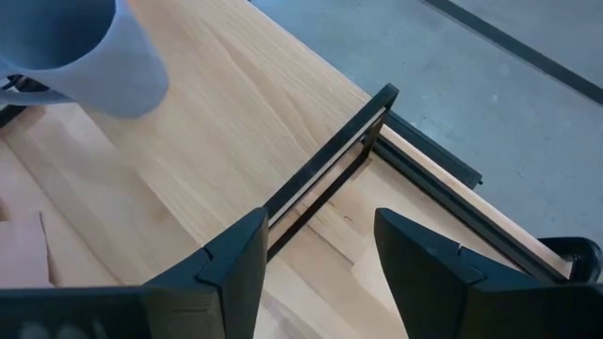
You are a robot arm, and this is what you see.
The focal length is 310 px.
Between the spot at (357, 187) and the spot at (388, 55), the greater distance from the camera belongs to the spot at (388, 55).
The camera is separated from the spot at (225, 170) by 26.4cm.
The spot at (195, 125) is at a depth of 27.8cm.
From the viewpoint of this photo, the spot at (515, 158) is 123.3cm away.
